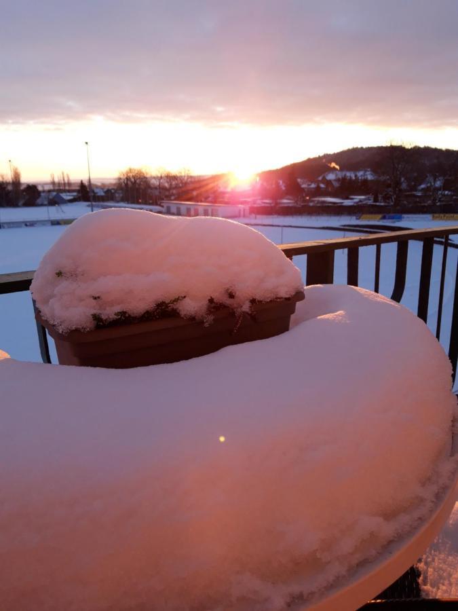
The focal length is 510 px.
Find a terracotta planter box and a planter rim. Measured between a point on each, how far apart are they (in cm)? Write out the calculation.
Terracotta planter box: at (169, 336), depth ≈ 78.0 cm
Planter rim: at (147, 323), depth ≈ 75.5 cm
Difference across the image ≈ 3.7 cm
Depth difference = 78.0 - 75.5 = 2.5 cm
Distance = √(difference across the image² + depth difference²) = √(3.7² + 2.5²) = 4.5 cm
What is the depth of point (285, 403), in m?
0.65
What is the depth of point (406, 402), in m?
0.70
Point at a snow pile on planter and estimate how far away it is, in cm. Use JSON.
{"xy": [157, 268], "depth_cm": 77.9}
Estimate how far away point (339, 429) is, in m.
0.64
